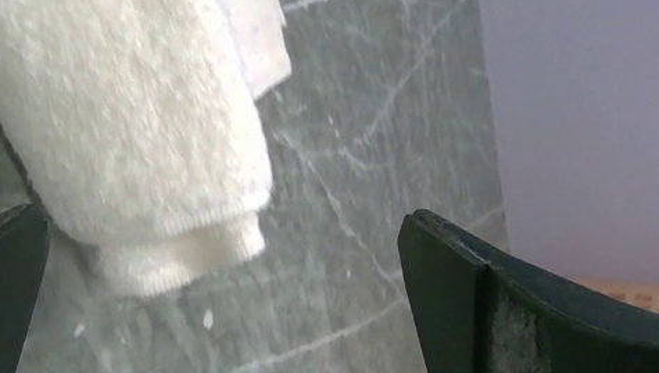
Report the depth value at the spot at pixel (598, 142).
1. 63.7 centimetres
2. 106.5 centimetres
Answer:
1
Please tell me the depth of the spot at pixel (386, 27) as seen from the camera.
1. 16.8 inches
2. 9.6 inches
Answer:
1
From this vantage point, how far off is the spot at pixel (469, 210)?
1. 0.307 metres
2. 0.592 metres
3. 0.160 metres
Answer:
2
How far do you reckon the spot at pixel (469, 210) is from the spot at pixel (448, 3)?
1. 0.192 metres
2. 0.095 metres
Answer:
1
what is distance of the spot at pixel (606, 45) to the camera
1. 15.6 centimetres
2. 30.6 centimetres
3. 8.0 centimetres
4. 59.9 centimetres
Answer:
4
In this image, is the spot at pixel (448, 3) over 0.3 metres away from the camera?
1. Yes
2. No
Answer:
1
